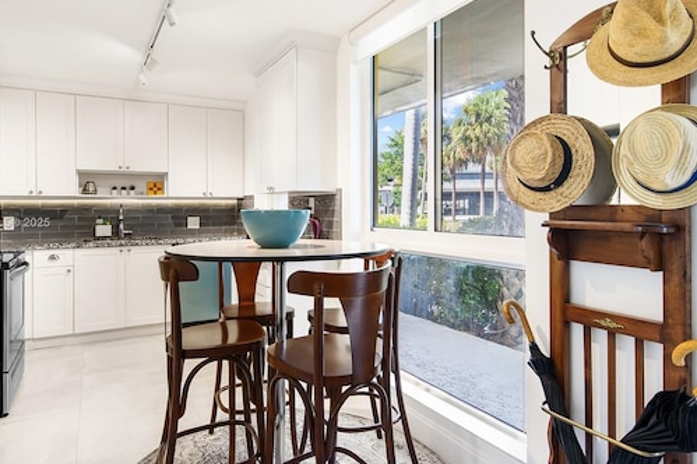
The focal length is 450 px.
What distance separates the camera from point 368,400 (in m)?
3.00

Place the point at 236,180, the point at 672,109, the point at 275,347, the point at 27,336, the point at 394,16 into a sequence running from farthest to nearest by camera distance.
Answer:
the point at 236,180, the point at 27,336, the point at 394,16, the point at 275,347, the point at 672,109

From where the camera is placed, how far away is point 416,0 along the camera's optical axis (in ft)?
8.41

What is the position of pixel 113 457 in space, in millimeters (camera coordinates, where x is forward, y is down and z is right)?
(2193, 1135, -1185)

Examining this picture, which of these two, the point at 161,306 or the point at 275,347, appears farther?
the point at 161,306

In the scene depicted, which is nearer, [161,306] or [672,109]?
[672,109]

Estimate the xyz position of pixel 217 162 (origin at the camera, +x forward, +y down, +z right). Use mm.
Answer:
(4952, -786, -1496)

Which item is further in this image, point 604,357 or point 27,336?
point 27,336

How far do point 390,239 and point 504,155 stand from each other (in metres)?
1.58

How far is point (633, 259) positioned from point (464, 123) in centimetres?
132

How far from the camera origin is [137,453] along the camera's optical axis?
2236mm

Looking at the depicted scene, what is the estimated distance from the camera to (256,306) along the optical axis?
2.35 meters

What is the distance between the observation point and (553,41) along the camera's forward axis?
163 centimetres

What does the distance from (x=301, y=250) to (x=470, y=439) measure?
1247 millimetres

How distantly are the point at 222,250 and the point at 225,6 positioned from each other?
185 centimetres

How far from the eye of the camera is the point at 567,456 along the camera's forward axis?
1508 millimetres

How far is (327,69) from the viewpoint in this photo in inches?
133

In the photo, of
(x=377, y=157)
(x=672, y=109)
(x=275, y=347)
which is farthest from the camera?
(x=377, y=157)

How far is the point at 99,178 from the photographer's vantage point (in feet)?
15.1

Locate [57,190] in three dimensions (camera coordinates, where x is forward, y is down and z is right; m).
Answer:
(4.14, -0.40, -2.83)

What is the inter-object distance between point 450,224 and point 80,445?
2.35m

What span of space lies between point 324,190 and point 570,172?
2216mm

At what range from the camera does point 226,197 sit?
5.07m
